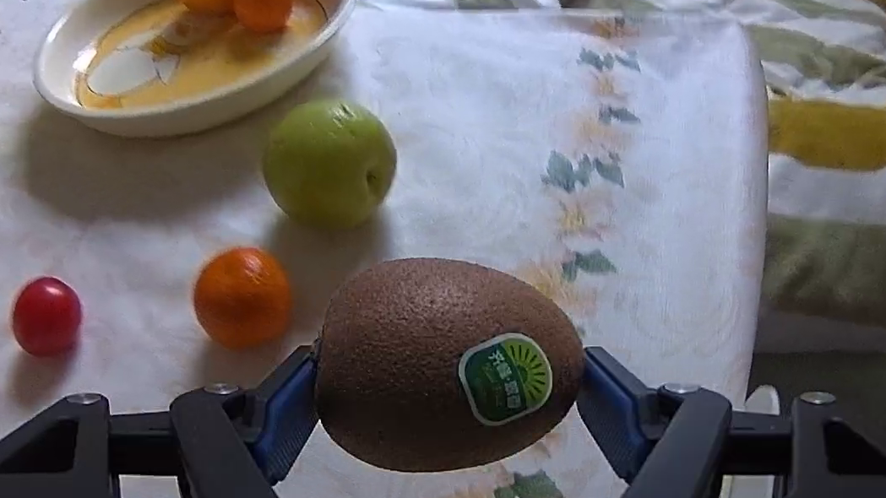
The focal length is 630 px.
Prompt: Suppose a detector swapped the horizontal pixel positions of the tomato at (x=46, y=316) and the brown kiwi, with x growing rightward. Would the x-value it gives the brown kiwi be too small or too large?
Response: too small

Prompt: Is the brown kiwi's pixel column index in the image lower than the tomato at (x=46, y=316)'s?
Response: no

Prompt: Should someone behind the camera, looking the same way, grab the orange at (x=242, y=294) with their right or left hand to avoid reaching across their body?
Response: left

Prompt: If the two objects were slid sideways until they lined up along the camera's line of sight, which would block the other from view, the tomato at (x=46, y=316) or the brown kiwi?
Response: the brown kiwi

